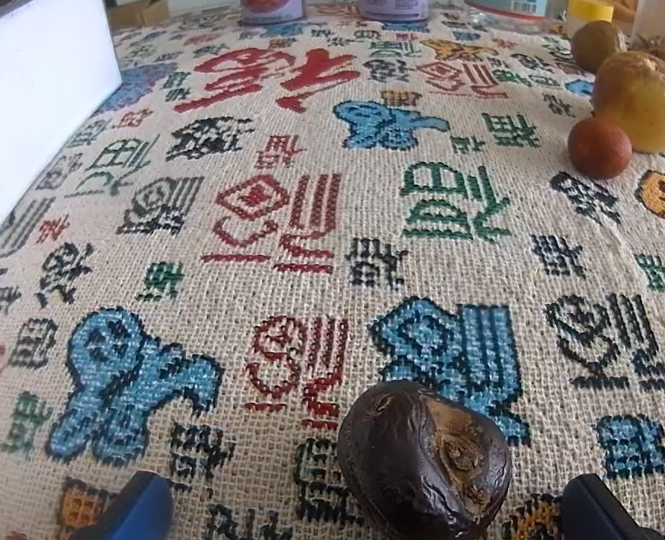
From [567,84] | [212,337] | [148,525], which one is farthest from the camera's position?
[567,84]

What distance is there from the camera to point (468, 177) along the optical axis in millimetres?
201

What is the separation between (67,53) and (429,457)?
314mm

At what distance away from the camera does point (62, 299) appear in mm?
163

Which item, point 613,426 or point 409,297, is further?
point 409,297

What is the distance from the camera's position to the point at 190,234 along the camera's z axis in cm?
18.2

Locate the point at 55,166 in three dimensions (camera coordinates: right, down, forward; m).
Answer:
(-0.167, -0.068, 0.245)

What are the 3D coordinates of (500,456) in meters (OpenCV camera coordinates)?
(0.037, 0.040, 0.092)

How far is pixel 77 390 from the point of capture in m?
0.133

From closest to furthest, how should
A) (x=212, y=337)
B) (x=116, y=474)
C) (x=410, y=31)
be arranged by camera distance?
(x=116, y=474)
(x=212, y=337)
(x=410, y=31)

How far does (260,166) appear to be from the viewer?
215 mm

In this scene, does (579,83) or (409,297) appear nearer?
(409,297)

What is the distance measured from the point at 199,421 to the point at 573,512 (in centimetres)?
10.1

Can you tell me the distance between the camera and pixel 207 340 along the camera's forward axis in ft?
0.472

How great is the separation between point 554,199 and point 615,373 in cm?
9.0

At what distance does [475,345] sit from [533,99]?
198 mm

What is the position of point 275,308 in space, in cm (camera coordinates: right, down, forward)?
(-1.9, 1.2, 15.2)

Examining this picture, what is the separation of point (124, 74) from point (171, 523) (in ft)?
1.208

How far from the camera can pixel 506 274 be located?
15.6 centimetres

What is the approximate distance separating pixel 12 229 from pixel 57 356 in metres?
0.107

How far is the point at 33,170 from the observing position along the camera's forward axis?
0.759ft

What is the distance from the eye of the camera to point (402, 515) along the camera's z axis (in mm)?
80

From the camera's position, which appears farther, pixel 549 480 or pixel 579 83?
pixel 579 83
